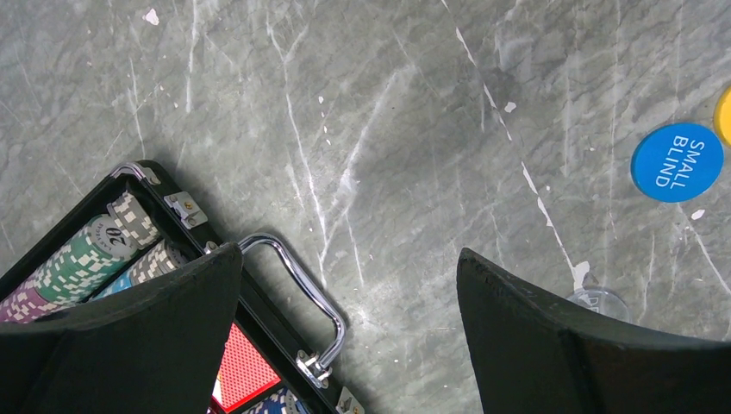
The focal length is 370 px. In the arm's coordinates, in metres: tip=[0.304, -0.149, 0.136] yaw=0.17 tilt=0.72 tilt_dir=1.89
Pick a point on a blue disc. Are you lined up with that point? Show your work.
Blue disc: at (678, 154)
Spot straight below the gripper: (379, 204)
Error right in the image ≈ 0.190 m
Error up in the image ≈ 0.041 m
Image right, in the arm's axes = (cos(yaw), sin(yaw)) = (cos(0.17), sin(0.17)) = (0.986, 0.169)
Image up, in the arm's axes = (-sin(yaw), cos(yaw)) = (-0.169, 0.986)
Move = error right · image right + error up · image up = 0.190 · (0.986, 0.169) + 0.041 · (-0.169, 0.986) = (0.180, 0.073) m
New position = tip + move = (0.304, -0.149) + (0.180, 0.073) = (0.484, -0.076) m
Length of the move = √(0.180² + 0.073²) = 0.194 m
Lined up (within 0.02 m)? 0.194 ≥ 0.02, so no
